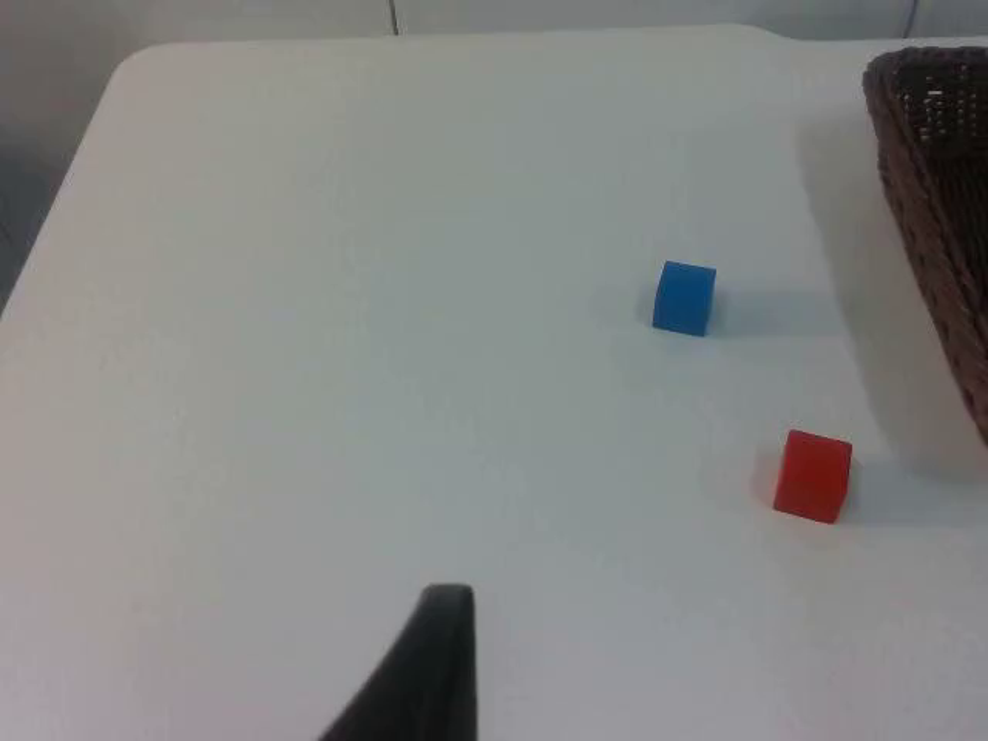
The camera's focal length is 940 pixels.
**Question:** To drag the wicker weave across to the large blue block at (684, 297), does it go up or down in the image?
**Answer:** down

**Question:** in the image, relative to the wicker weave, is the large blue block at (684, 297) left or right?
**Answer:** left

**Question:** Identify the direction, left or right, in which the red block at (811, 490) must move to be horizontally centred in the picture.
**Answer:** left

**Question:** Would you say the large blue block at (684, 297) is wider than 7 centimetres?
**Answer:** No

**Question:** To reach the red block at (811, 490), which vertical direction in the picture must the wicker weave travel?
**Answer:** down

